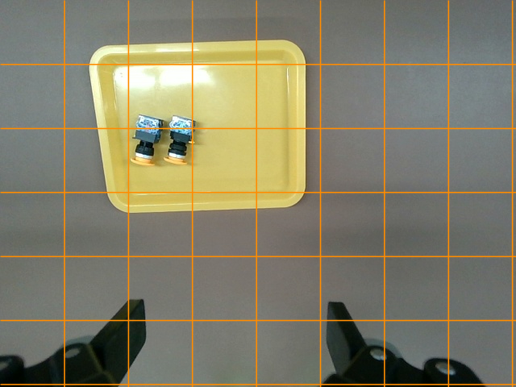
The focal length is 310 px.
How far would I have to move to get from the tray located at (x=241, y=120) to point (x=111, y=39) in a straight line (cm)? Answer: 24.3 centimetres
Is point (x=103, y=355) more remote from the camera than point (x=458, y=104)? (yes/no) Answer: no
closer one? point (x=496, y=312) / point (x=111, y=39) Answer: point (x=111, y=39)
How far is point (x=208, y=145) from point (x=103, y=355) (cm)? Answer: 44.7 centimetres
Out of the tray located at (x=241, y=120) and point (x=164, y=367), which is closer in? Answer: the tray located at (x=241, y=120)
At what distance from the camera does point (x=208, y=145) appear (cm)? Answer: 53.4 centimetres
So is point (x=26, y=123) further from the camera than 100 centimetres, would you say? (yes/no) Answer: no
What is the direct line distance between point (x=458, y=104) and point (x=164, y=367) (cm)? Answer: 74.4 centimetres
